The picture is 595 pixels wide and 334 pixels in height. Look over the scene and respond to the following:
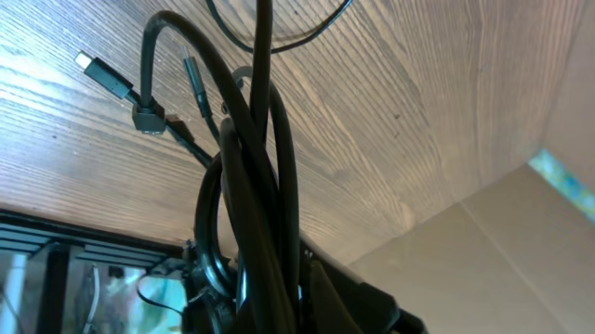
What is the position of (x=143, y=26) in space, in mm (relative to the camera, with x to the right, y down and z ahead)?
(-133, -122, 258)

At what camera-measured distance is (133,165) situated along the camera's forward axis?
0.37 meters

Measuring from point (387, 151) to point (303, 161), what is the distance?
0.17 metres

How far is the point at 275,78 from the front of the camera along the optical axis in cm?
34.7

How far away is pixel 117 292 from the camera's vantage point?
160.3 centimetres

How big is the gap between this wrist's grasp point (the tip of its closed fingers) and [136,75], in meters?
0.28

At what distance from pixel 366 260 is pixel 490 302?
0.36 m

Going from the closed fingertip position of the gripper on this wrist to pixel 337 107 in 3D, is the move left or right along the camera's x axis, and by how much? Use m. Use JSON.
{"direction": "right", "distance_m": 0.054}

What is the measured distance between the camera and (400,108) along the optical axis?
18.49 inches

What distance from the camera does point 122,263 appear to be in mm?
497

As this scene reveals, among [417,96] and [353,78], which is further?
[417,96]

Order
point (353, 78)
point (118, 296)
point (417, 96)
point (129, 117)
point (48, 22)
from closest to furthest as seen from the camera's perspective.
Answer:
point (48, 22), point (129, 117), point (353, 78), point (417, 96), point (118, 296)

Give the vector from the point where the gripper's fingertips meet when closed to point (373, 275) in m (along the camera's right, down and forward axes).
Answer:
(0.243, 0.315, 0.881)

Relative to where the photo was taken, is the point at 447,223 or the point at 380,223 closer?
the point at 380,223

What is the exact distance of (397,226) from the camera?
0.90 metres

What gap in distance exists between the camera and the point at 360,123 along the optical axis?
0.47 meters

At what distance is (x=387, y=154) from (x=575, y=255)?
637 millimetres

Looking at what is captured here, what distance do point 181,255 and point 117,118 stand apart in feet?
1.06

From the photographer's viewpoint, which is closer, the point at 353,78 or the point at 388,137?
the point at 353,78

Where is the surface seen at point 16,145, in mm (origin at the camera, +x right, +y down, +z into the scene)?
(-281, -22, 298)

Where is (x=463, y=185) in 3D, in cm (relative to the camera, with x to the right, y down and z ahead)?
(45.3, 4.8, 82.6)

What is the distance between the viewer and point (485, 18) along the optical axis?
1.274 feet

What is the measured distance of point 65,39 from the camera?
24.5 cm

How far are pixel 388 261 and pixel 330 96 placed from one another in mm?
736

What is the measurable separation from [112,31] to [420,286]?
96.0 cm

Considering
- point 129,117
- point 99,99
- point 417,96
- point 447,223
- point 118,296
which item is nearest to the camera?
point 99,99

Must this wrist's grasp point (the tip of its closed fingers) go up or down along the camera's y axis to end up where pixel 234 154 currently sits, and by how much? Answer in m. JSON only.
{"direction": "up", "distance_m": 0.037}
